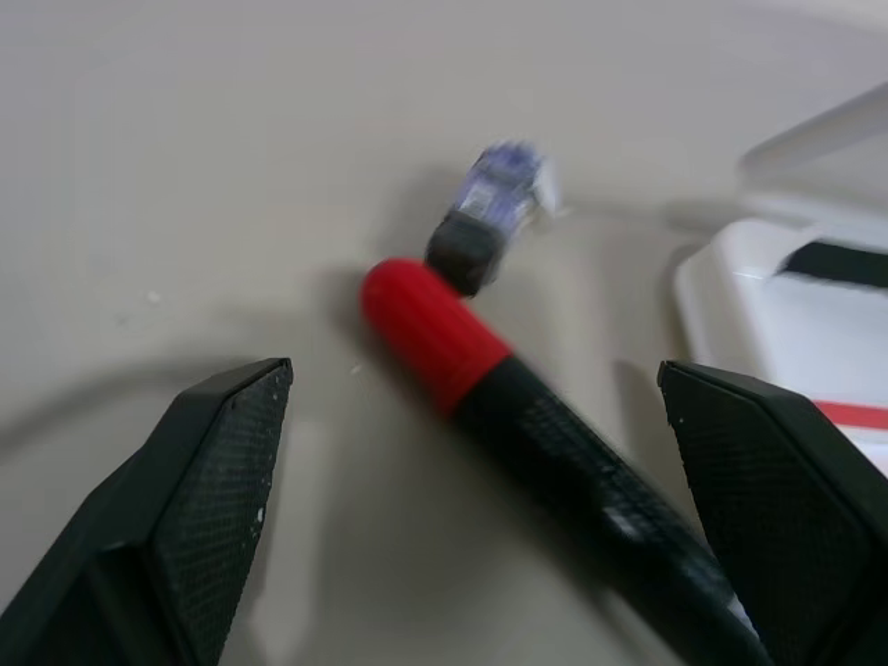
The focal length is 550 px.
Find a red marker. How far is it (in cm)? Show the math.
Pixel: (612, 516)
Endpoints: (535, 502), (600, 437)
Size in the image = √((600 − 535)² + (502 − 437)²) = 92 px
Actual size ≈ 1.6 cm
Distance = focal length × actual size / size in the image = 550 × 1.6 / 92 = 9.6 cm
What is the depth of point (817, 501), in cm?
6.2
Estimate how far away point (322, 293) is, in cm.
11.8
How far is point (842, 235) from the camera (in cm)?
13.0
